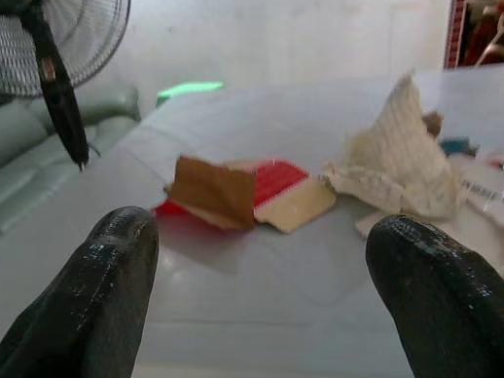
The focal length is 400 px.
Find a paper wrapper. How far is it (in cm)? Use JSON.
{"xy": [397, 169], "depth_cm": 34.7}
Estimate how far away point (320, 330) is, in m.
0.230
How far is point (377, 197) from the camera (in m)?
0.337
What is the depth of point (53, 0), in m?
0.757
